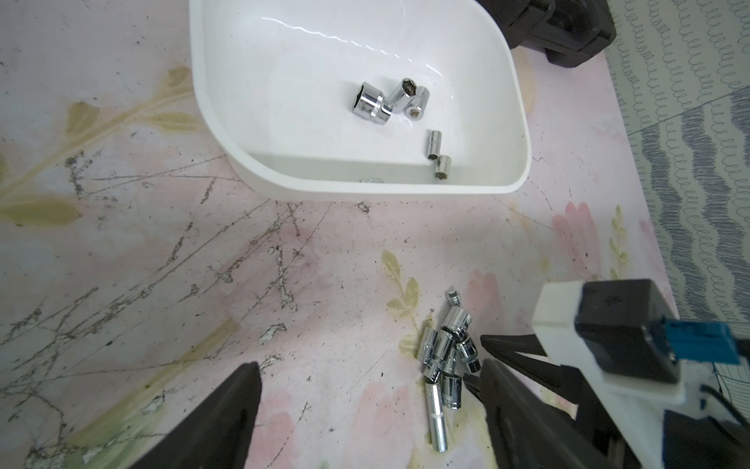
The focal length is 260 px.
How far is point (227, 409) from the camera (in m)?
0.075
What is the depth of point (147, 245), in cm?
15.5
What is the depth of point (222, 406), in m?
0.073
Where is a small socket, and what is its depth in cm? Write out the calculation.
Pixel: (436, 135)
Opposite edges: (432, 160), (436, 130)
Size in the image = sqrt((436 - 432)^2 + (160 - 130)^2) = 30 px
Physical size: about 2.8 cm
Depth = focal length * physical size / size in the image = 260 * 2.8 / 30 = 24.3 cm
